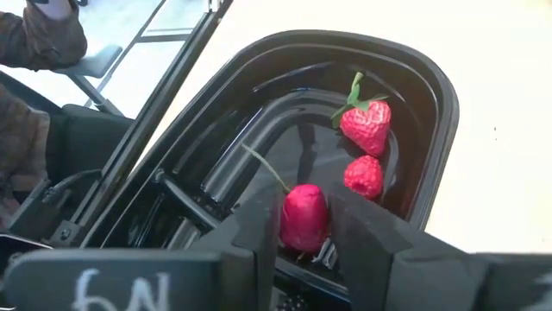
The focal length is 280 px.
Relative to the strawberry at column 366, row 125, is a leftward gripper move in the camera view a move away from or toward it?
away from
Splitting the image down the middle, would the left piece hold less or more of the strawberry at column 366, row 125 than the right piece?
less
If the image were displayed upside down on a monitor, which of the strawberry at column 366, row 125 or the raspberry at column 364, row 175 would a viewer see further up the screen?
the raspberry
